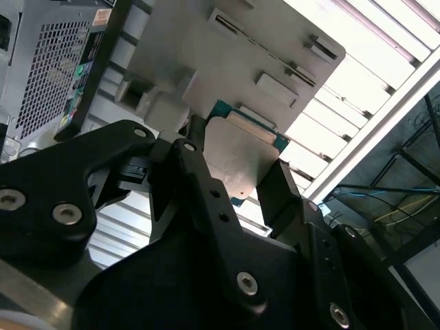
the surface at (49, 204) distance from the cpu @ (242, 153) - 10 cm
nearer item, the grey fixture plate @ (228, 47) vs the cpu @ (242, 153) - the cpu
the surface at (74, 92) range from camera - 31 cm
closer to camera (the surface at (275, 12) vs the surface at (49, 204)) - the surface at (49, 204)
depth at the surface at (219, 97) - 35 cm
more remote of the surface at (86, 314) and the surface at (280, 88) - the surface at (280, 88)
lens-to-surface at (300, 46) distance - 32 cm
